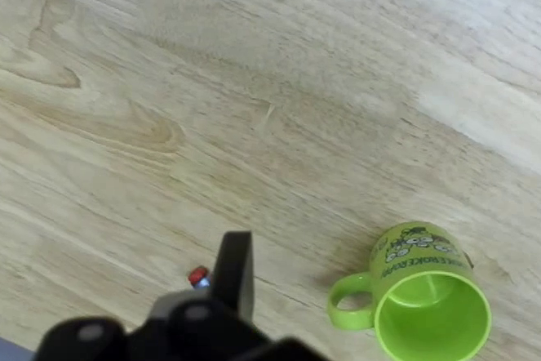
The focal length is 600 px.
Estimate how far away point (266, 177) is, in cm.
51.2
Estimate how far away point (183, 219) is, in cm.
52.7
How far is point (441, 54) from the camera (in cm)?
47.5
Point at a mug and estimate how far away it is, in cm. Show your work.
Pixel: (433, 318)
Endpoints: (369, 258), (471, 358)
Apparent size = sqrt((471 - 369)**2 + (358 - 258)**2) = 143 px
Actual size ~ 11.0 cm
Depth = focal length * actual size / apparent size = 600 * 11.0 / 143 = 46.2 cm
